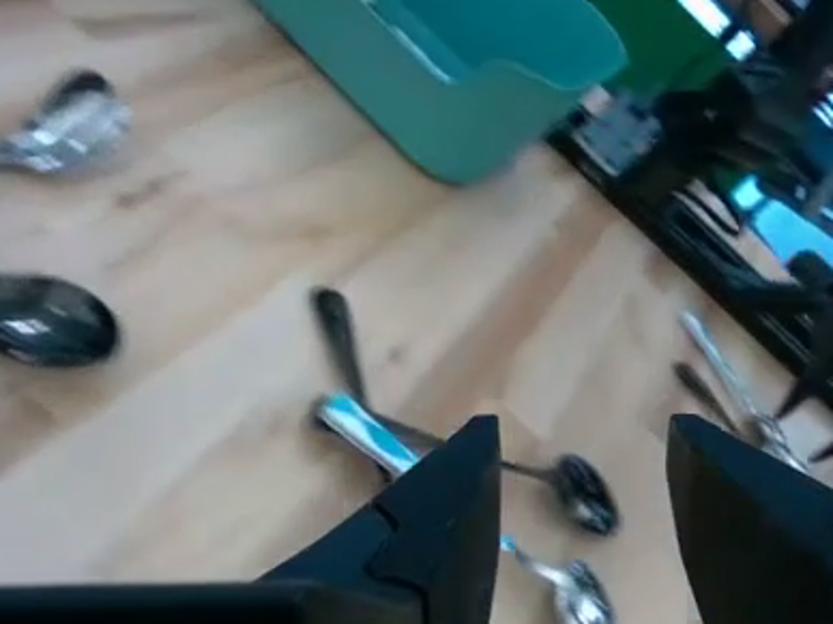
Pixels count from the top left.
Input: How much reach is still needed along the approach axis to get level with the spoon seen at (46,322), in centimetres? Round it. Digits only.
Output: 16
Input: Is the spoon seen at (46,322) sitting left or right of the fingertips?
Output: left
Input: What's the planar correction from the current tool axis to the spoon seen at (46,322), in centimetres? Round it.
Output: left: 20 / down: 4
